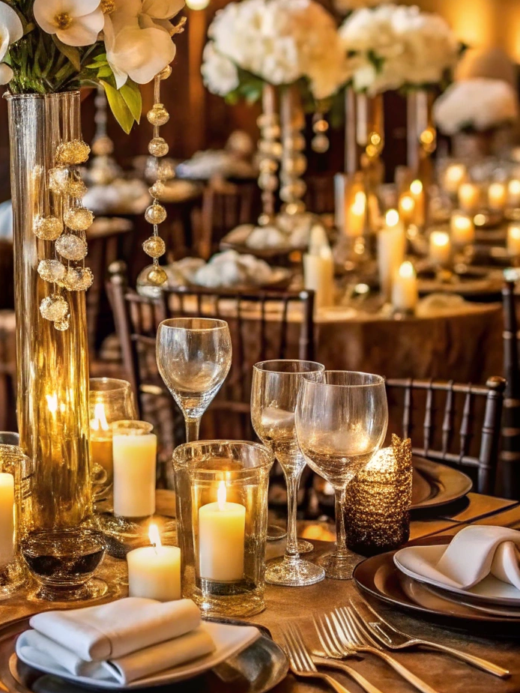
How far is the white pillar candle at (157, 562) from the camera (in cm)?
135.0
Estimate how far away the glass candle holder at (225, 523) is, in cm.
142.8
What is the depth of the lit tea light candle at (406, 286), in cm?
353.3
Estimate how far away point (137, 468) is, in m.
1.657
